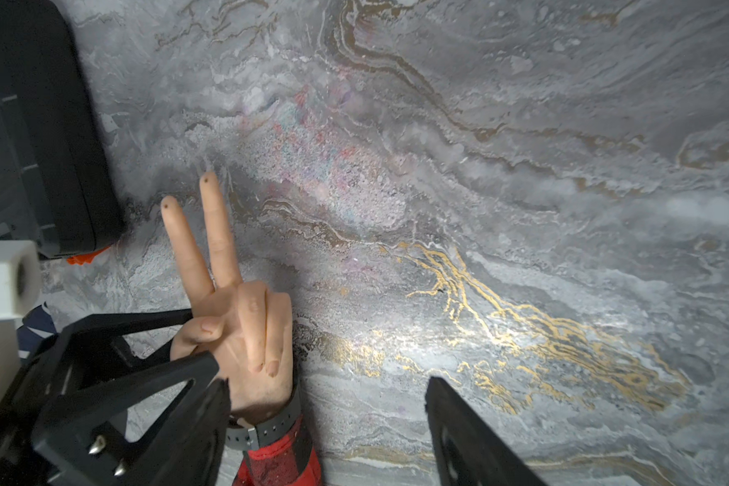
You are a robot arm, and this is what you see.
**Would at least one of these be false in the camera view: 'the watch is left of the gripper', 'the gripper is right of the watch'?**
no

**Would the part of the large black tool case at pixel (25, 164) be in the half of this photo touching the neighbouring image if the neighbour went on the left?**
yes

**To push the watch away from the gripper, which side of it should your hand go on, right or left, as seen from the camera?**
right

